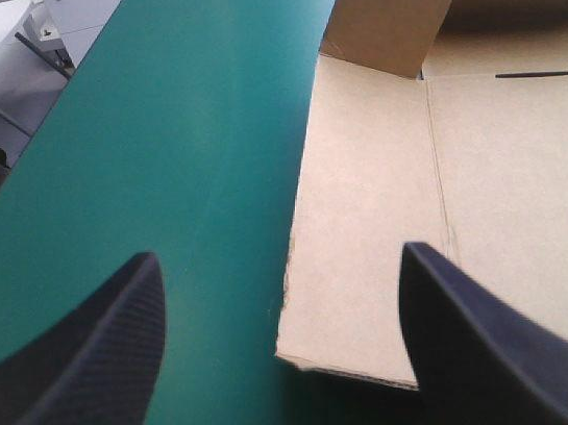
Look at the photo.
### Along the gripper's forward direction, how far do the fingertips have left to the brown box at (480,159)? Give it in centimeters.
About 25.3 centimetres.

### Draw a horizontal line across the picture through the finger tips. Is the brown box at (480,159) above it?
Yes.

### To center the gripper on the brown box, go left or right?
Right.

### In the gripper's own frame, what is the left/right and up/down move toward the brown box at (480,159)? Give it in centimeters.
15.4 centimetres right, 7.1 centimetres down.

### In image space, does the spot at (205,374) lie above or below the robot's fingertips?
Below.

